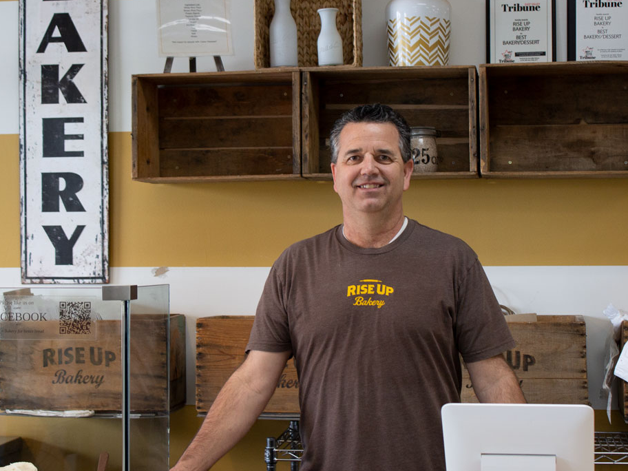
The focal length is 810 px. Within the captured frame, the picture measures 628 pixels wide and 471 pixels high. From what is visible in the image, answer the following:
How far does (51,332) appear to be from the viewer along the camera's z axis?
1.25 m

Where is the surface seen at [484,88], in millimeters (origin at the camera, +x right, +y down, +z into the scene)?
(562, -485, 2707)

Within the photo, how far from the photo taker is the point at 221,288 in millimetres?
3040

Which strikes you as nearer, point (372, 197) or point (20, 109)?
point (372, 197)

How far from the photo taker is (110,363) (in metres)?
1.22

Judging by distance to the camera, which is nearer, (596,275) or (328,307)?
(328,307)

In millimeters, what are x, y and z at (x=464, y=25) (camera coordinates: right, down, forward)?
(546, -764, 2980)

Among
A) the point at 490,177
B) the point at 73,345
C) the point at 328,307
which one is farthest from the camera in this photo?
the point at 490,177

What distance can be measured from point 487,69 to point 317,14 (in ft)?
2.17

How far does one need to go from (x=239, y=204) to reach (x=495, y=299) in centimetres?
128

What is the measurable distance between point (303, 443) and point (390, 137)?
798 mm

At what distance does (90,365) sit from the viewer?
4.04ft

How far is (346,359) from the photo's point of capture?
195cm

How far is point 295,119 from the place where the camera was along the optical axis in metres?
2.74

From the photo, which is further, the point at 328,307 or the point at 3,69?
the point at 3,69

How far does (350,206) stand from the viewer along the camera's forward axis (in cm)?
205

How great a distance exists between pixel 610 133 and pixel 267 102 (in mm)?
1232

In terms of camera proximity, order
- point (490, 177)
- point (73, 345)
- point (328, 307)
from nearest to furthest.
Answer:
point (73, 345)
point (328, 307)
point (490, 177)

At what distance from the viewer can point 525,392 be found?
2629 mm

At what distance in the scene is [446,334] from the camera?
1959 millimetres

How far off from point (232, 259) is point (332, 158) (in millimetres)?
987

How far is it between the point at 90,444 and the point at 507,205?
2.02m

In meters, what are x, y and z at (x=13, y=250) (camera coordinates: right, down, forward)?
(-1.17, 0.06, 3.12)
